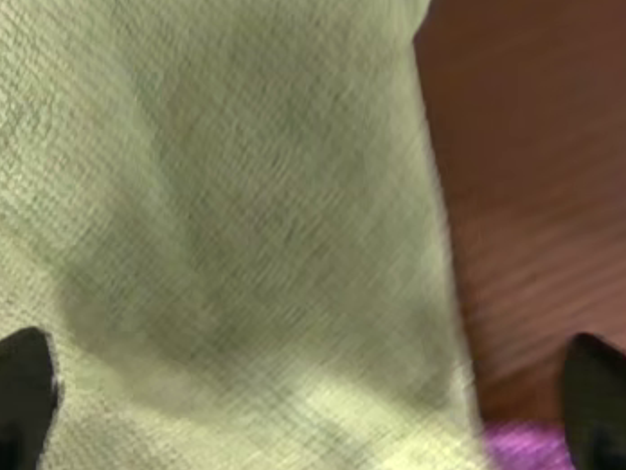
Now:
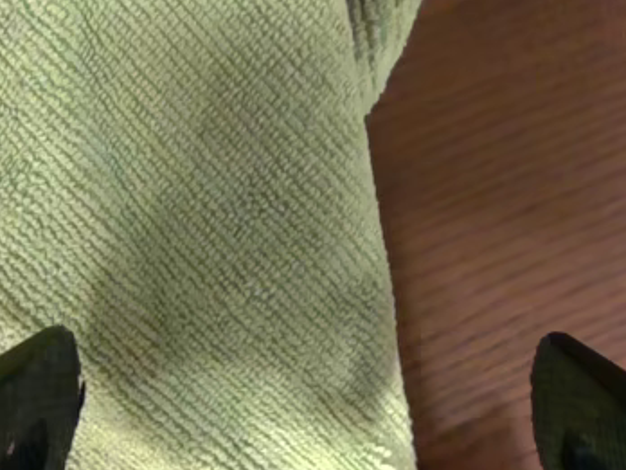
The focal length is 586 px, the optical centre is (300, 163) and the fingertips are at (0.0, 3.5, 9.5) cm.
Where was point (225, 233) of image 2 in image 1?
[262, 163]
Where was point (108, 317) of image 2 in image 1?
[144, 256]
